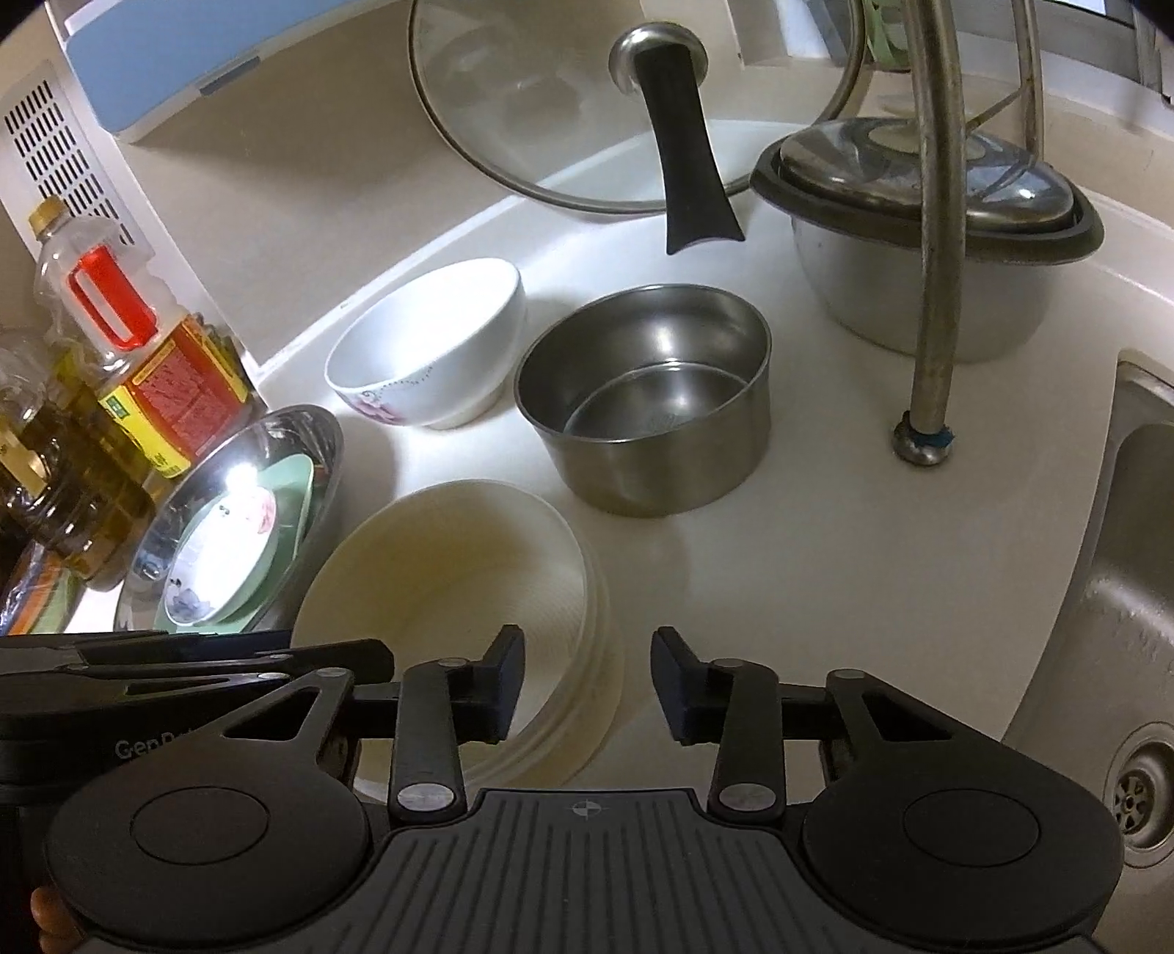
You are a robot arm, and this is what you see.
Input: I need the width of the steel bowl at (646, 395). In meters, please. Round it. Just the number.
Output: 0.11
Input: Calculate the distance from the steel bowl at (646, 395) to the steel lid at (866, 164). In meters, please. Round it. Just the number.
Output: 0.17
